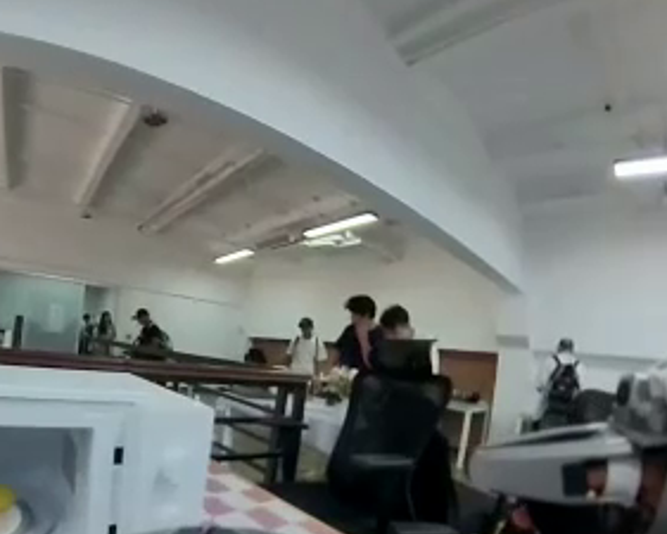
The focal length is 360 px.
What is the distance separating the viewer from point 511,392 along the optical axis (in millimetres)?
4466

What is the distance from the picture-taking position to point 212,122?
1677 mm

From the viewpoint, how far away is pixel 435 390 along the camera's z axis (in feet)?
4.550

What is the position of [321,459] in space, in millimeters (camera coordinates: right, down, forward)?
(-10, 961, 1688)

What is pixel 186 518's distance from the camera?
337 millimetres

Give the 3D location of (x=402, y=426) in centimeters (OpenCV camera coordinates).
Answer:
(30.3, 61.4, 140.2)

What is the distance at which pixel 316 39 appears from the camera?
222.8cm

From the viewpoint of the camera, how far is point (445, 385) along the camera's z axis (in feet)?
4.550

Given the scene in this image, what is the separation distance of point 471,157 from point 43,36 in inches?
148.72

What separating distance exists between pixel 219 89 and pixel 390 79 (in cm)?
168.8

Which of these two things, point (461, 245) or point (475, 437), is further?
point (475, 437)

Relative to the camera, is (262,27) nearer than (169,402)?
No

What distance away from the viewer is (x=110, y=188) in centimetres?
467.2

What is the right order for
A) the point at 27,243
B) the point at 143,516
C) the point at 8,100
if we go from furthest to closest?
the point at 27,243 → the point at 8,100 → the point at 143,516

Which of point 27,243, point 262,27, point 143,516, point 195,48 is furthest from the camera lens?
point 27,243

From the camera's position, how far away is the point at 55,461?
0.419 m

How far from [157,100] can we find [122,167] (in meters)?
3.548

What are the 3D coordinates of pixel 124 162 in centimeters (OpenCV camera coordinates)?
(-261.7, -152.4, 422.8)

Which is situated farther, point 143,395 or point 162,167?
point 162,167

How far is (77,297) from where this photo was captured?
14.626 ft

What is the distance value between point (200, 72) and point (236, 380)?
4.642 feet

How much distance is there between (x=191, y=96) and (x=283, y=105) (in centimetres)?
53.2

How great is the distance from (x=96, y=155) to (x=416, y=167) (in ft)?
12.342
